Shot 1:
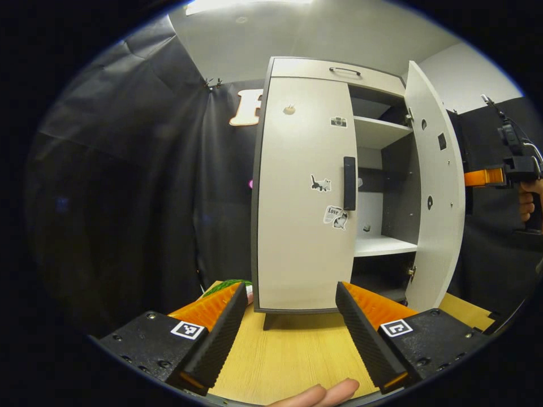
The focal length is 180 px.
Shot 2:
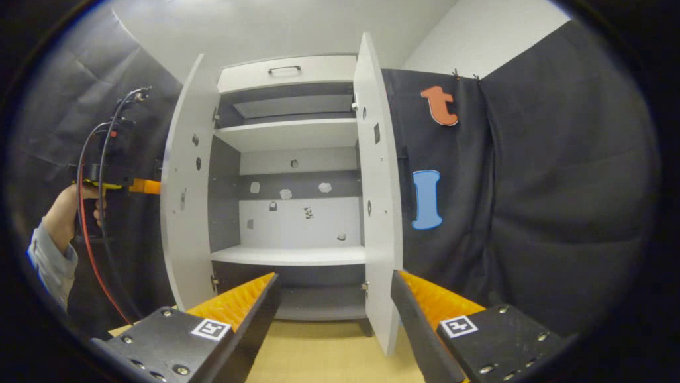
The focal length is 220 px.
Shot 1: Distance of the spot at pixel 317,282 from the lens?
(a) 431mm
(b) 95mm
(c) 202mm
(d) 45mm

a

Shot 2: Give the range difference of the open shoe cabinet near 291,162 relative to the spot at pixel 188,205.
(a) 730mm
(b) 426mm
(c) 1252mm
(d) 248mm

b

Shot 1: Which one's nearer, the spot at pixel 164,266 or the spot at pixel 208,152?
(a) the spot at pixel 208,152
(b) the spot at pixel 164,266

b

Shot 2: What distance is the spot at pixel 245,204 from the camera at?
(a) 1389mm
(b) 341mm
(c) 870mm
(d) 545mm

c

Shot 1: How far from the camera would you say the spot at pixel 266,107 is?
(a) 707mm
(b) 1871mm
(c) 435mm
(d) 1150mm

c

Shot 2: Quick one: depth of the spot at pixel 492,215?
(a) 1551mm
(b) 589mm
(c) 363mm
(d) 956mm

d

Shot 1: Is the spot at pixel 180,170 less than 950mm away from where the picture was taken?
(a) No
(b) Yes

b

